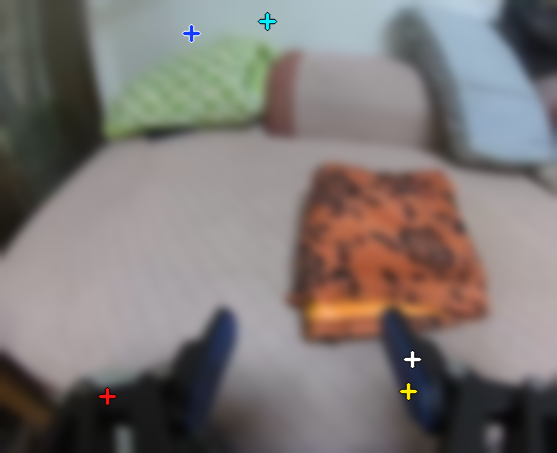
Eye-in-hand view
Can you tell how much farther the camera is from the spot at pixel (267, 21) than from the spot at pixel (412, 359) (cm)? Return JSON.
{"estimate_cm": 65.2}
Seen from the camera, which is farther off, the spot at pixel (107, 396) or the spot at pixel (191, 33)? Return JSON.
{"estimate": "spot at pixel (191, 33)"}
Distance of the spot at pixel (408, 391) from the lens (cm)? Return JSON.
{"estimate_cm": 7.4}
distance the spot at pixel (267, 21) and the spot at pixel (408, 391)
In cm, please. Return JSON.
{"estimate_cm": 93.9}
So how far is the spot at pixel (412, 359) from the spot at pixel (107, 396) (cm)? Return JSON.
{"estimate_cm": 9.5}
